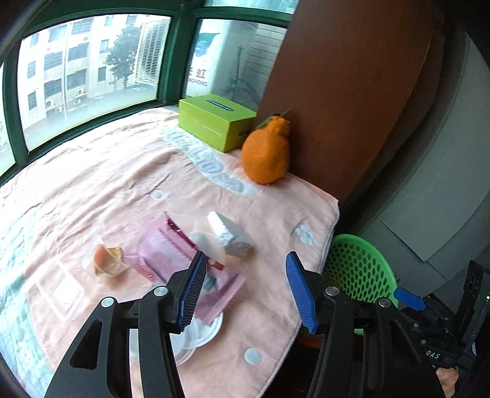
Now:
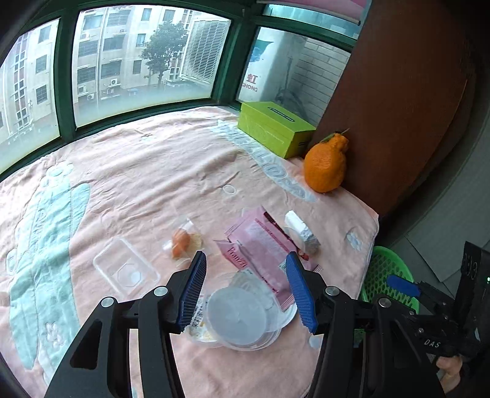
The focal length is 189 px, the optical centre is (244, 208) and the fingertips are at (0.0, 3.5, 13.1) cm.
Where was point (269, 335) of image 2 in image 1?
[186, 352]
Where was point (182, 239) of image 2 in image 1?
[97, 256]
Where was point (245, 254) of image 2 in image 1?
[152, 267]
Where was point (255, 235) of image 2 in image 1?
[158, 246]
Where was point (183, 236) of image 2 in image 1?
[100, 252]
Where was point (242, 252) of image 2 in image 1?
[148, 265]
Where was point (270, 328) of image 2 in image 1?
[190, 345]
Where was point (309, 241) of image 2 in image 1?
[232, 245]
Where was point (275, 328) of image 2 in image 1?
[193, 344]
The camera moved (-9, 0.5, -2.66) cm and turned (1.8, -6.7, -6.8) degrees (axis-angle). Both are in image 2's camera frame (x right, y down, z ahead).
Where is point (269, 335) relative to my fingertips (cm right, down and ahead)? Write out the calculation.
Same point in image 1: (186, 352)
Lens distortion: too large to triangulate
Depth by eye ≈ 18.3 cm
Right of the camera ≈ 2.9 cm
Down from the camera ≈ 14.9 cm
Offset = (right, down, depth) - fingertips = (2.9, 14.9, 18.3) - (0.0, 3.5, 13.1) = (2.9, 11.4, 5.2) cm
Between the fingers? no
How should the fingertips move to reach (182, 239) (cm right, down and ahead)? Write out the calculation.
Same point in image 1: (97, 256)
Lens distortion: too large to triangulate
Depth by eye ≈ 23.0 cm
Right of the camera ≈ -7.9 cm
Down from the camera ≈ 4.0 cm
Offset = (right, down, depth) - fingertips = (-7.9, 4.0, 23.0) - (0.0, 3.5, 13.1) = (-7.9, 0.5, 9.9) cm
Between the fingers? no
